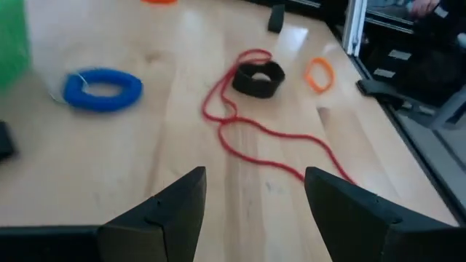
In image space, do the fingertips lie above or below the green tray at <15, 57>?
below
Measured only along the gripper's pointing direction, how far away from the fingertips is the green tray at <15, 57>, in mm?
69
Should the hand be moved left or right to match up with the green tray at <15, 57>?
left
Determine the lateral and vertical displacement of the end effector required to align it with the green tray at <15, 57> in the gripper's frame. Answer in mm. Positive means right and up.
(-159, 49)
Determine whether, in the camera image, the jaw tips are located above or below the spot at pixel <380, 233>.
above
